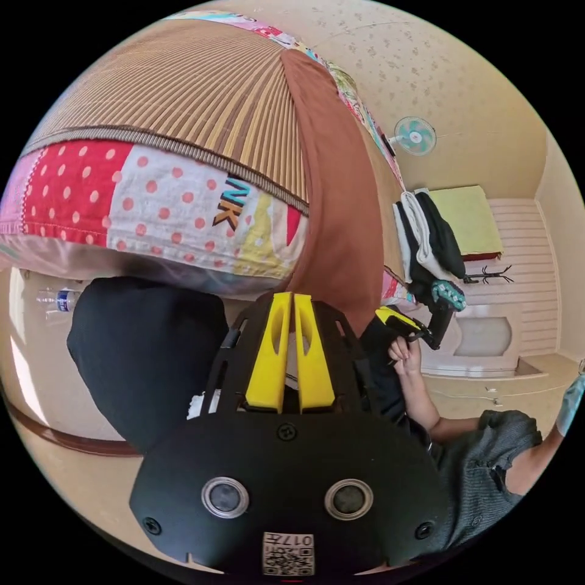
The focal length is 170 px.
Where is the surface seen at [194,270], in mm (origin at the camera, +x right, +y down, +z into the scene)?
(-94, -26, 143)

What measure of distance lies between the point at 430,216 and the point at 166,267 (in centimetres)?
84.5

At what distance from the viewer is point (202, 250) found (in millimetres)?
131

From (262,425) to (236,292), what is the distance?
0.189 m

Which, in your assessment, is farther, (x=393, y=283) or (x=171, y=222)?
(x=393, y=283)

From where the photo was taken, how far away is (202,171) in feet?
0.329

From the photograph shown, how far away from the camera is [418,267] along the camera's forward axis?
2.081 feet

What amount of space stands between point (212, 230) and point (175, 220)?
0.103 feet

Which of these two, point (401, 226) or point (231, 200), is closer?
point (231, 200)

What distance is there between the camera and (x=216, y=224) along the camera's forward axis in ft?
0.415

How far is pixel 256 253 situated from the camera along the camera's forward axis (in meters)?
0.167

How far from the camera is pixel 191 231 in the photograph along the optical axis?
0.116m

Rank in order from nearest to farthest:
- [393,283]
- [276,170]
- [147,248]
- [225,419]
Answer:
[225,419] < [147,248] < [276,170] < [393,283]

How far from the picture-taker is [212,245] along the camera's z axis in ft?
0.439

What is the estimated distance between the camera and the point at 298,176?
0.570 feet

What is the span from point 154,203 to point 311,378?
0.151m

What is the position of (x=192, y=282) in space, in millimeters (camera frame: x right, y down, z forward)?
(-109, -17, 162)

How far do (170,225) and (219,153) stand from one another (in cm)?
7.2

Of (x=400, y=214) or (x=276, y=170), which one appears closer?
(x=276, y=170)

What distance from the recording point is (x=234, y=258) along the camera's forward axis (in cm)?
15.5

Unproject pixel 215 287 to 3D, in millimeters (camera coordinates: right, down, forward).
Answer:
(-94, -13, 189)

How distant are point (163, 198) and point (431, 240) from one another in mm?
797

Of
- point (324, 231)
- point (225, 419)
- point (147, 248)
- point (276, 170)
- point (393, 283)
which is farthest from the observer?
point (393, 283)
